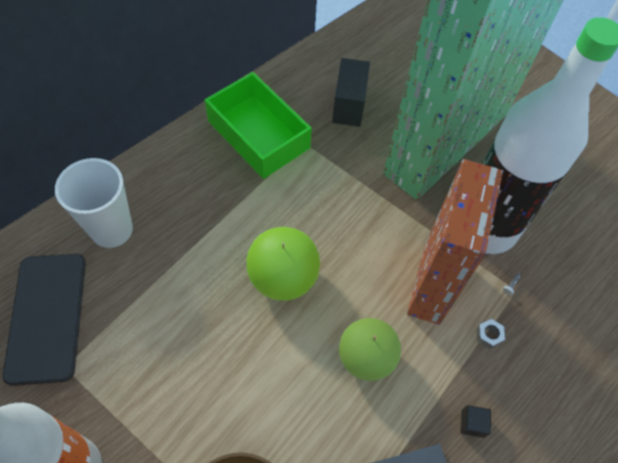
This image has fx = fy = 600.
Measured from the camera, pixel [290, 51] is 33 in away.
Between the cup @ [93, 193] and the block @ [351, 92], the distance is 13 in.
From the camera's viewpoint, the closer of the cup @ [93, 193] and the box @ [479, 43] is the box.
The real-world distance between the phone @ [45, 320] and pixel [411, 150] is approximately 17 in.
Along the optical axis, pixel [48, 185] is offset behind pixel [98, 243] by 15 in.
